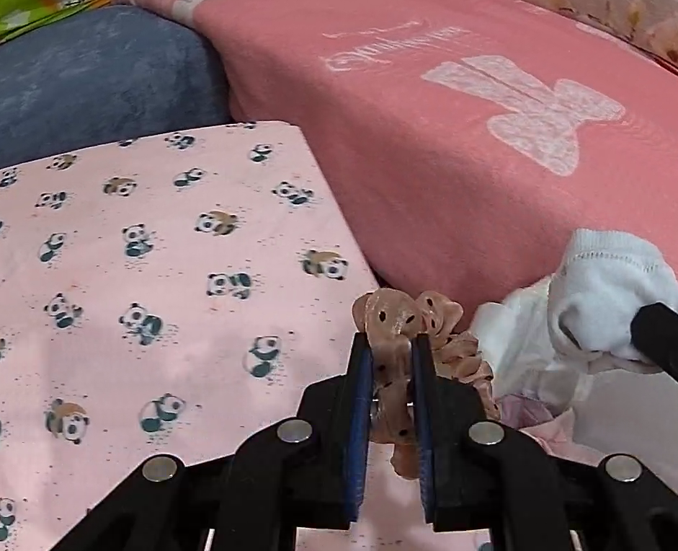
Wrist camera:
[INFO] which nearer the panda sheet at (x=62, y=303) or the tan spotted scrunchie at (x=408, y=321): tan spotted scrunchie
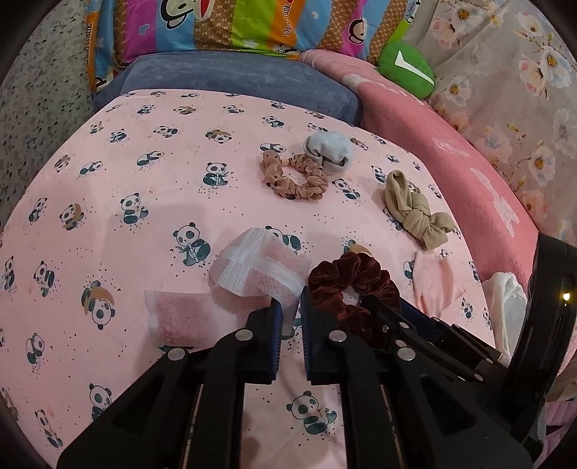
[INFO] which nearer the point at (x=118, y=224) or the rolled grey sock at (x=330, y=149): point at (x=118, y=224)
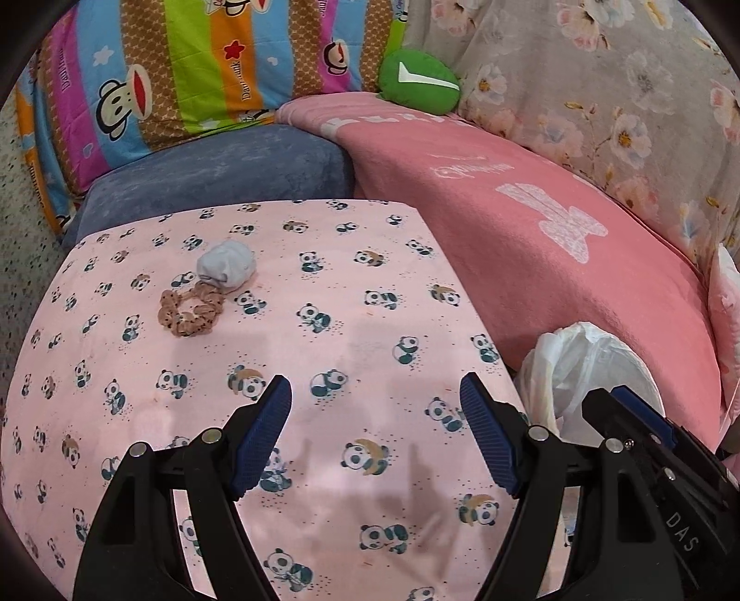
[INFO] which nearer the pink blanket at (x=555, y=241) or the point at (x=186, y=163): pink blanket at (x=555, y=241)
